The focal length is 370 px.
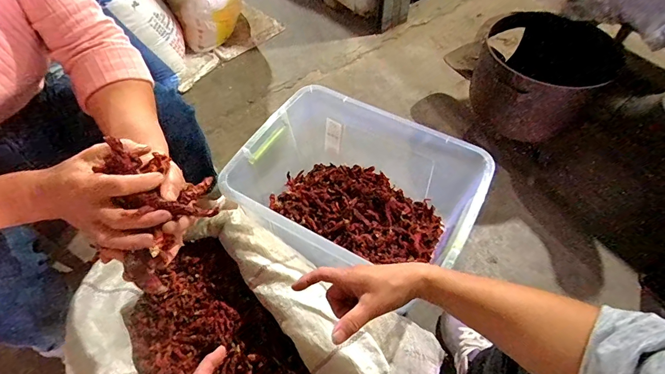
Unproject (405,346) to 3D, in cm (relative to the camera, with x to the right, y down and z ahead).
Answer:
(14.3, 31.2, 72.8)

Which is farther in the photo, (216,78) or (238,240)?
(216,78)

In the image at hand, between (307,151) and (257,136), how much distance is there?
0.27 m

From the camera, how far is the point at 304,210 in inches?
37.20

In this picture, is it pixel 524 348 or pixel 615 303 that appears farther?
pixel 615 303

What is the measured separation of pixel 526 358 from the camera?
1.240 feet

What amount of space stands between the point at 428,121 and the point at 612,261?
671mm

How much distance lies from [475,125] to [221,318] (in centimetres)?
93.5

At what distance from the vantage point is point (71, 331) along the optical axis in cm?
56.8

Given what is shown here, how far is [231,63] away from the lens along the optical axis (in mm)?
1450

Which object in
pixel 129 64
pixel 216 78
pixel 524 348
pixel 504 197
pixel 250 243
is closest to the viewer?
pixel 524 348

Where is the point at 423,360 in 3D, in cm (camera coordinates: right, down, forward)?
(17.9, 34.2, 73.5)

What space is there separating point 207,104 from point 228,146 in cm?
23.9

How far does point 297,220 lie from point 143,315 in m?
0.39

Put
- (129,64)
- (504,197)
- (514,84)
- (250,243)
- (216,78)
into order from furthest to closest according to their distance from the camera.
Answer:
(216,78), (504,197), (514,84), (250,243), (129,64)

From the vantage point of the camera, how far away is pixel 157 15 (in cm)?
124.9

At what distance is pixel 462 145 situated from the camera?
31.25 inches

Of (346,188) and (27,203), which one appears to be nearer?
(27,203)

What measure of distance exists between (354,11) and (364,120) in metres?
0.81

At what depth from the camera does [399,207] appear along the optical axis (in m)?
0.93

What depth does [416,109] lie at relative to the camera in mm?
1299

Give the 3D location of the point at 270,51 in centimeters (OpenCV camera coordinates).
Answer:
(-24.8, -54.0, 148.5)

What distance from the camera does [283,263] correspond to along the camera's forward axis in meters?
0.71
